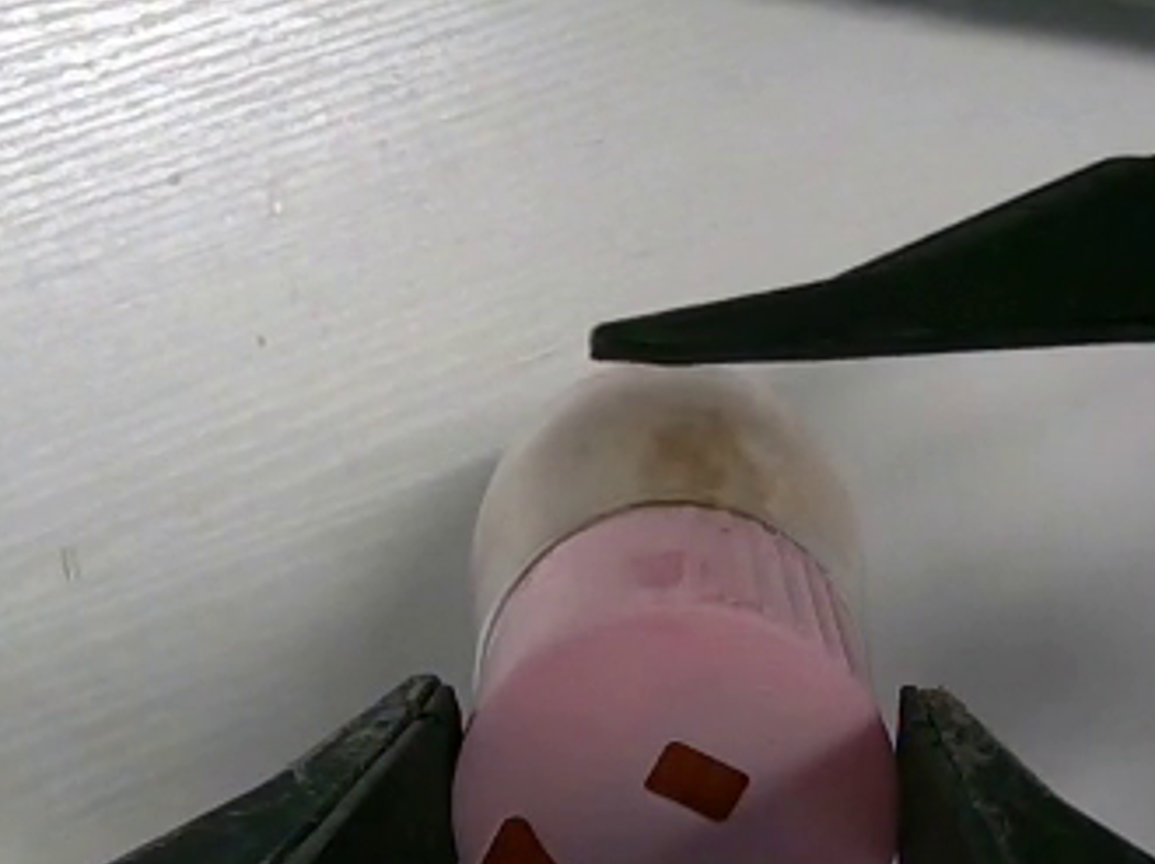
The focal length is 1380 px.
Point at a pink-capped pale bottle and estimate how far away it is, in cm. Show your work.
Position in the image: (677, 820)
Opposite edges: (474, 692), (873, 692)
Apparent span = 873 − 474 = 399 px
Physical span ≈ 4.0 cm
Distance = focal length × physical span ÷ apparent span = 1380 × 4.0 ÷ 399 = 13.8 cm
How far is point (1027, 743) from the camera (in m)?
0.367
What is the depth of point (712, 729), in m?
0.137
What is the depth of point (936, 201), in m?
0.330
